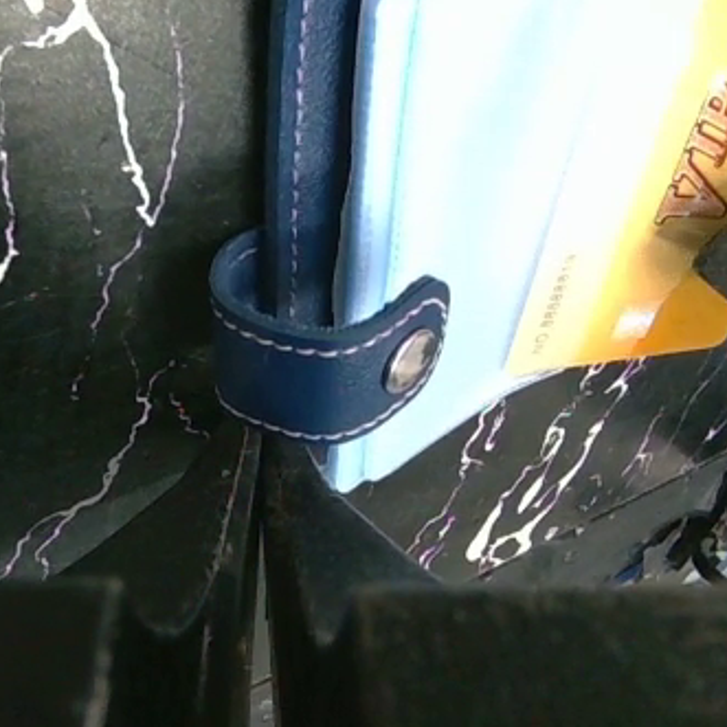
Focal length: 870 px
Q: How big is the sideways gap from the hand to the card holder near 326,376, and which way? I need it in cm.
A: Right: 0.9 centimeters
